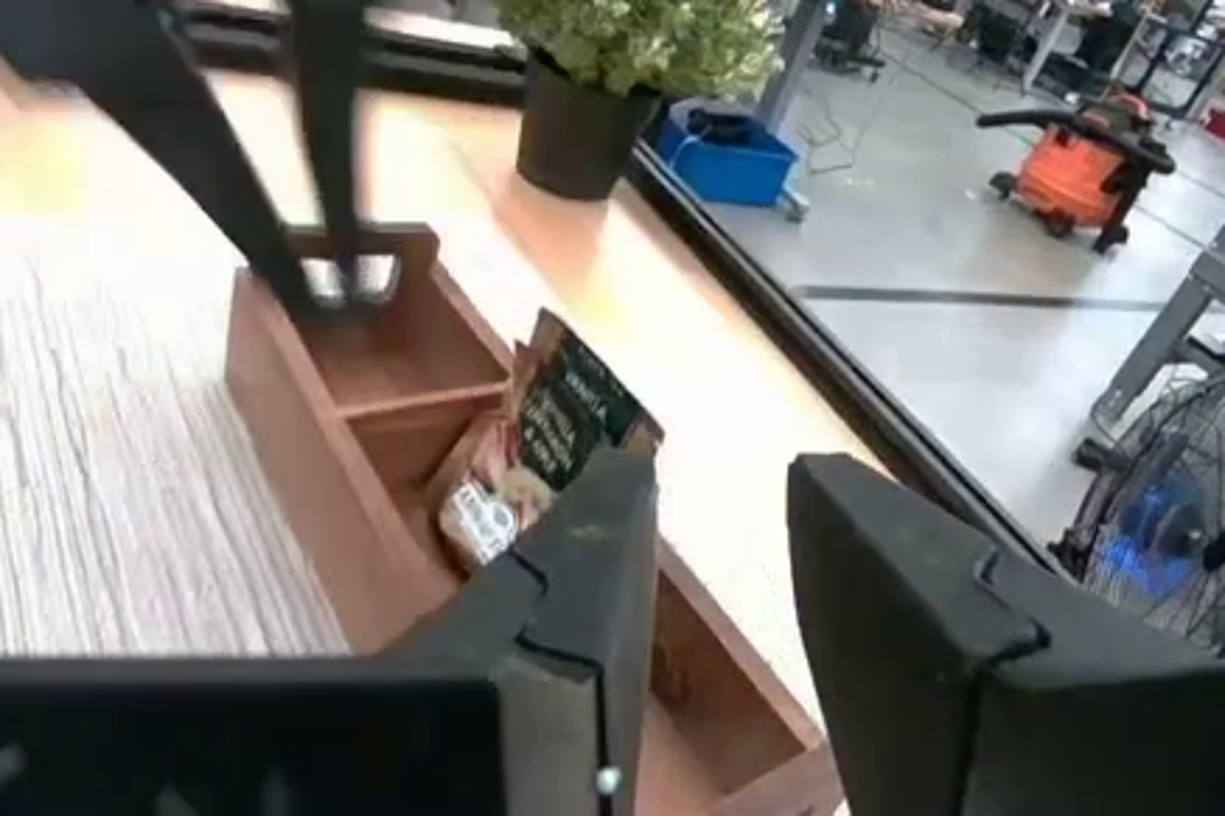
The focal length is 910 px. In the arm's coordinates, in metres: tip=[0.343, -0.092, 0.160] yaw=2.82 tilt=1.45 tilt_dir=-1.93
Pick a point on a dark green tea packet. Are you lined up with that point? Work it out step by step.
Dark green tea packet: pixel (576, 413)
Spot straight below the gripper: below the image
Offset right in the image ≈ -0.002 m
Offset up in the image ≈ 0.136 m
Image right, in the arm's axes = (cos(yaw), sin(yaw)) = (cos(2.82), sin(2.82)) = (-0.949, 0.316)
Image up, in the arm's axes = (-sin(yaw), cos(yaw)) = (-0.316, -0.949)
Move = offset right × image right + offset up × image up = -0.002 × (-0.949, 0.316) + 0.136 × (-0.316, -0.949) = (-0.041, -0.130) m
Goal = tip + move = (0.343, -0.092) + (-0.041, -0.130) = (0.302, -0.222) m
Length of the move = √((-0.041)² + (-0.130)²) = 0.136 m
Lined up (within 0.02 m)? 0.136 ≥ 0.02, so no
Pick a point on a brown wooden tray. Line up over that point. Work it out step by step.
Brown wooden tray: pixel (337, 466)
Spot straight below the gripper: below the image
Offset right in the image ≈ -0.065 m
Offset up in the image ≈ 0.119 m
Image right, in the arm's axes = (cos(yaw), sin(yaw)) = (cos(2.82), sin(2.82)) = (-0.949, 0.316)
Image up, in the arm's axes = (-sin(yaw), cos(yaw)) = (-0.316, -0.949)
Move = offset right × image right + offset up × image up = -0.065 × (-0.949, 0.316) + 0.119 × (-0.316, -0.949) = (0.024, -0.133) m
Goal = tip + move = (0.343, -0.092) + (0.024, -0.133) = (0.367, -0.225) m
Length of the move = √(0.024² + (-0.133)²) = 0.135 m
Lined up already (within 0.02 m)? 0.135 ≥ 0.02, so no
